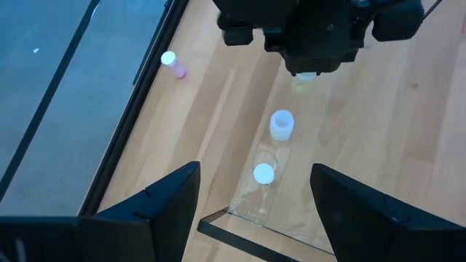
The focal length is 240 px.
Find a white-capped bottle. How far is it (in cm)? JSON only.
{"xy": [263, 175], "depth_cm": 30.5}
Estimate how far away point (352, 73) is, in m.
0.38
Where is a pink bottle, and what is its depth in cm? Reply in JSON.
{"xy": [173, 65], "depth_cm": 43.1}
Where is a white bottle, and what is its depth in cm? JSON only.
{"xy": [281, 124], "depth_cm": 31.8}
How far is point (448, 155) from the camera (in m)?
0.37
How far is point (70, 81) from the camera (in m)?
1.54
